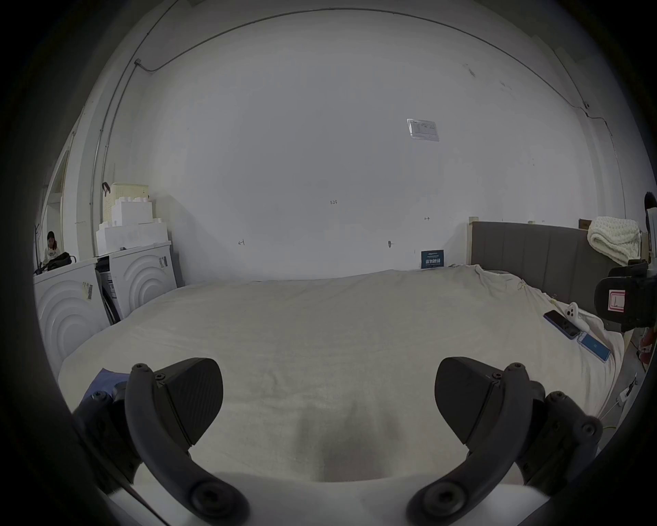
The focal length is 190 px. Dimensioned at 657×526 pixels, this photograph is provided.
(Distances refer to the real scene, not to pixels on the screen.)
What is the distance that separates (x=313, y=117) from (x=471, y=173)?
1.182 metres

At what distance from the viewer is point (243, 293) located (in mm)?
938

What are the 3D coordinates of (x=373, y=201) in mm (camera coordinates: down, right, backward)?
(-389, 274, -1150)

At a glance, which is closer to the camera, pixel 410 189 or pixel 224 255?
pixel 410 189

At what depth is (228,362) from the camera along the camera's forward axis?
414mm

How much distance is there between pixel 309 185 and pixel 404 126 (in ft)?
2.551

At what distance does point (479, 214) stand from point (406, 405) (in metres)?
1.415

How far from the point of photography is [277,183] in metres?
1.147

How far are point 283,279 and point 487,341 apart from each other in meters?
1.154

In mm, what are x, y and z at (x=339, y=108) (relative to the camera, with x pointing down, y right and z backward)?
(-1031, 67, -1023)

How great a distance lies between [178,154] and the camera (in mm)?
1111

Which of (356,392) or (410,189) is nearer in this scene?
(356,392)

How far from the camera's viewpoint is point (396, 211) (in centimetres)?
115.5

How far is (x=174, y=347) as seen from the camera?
441 millimetres

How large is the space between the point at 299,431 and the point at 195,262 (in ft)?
4.797

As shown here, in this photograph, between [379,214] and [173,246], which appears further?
[173,246]

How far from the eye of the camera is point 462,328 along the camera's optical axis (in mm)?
465

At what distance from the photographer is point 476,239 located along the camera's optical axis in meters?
1.003

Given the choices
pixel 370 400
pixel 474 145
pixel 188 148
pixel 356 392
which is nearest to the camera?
pixel 370 400

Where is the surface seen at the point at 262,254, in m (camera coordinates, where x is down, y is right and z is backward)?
(-0.062, -0.445, -1.240)

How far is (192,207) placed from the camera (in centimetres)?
119.4

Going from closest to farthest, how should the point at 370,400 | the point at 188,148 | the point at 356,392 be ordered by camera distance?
the point at 370,400 → the point at 356,392 → the point at 188,148

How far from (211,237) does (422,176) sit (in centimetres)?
151.8
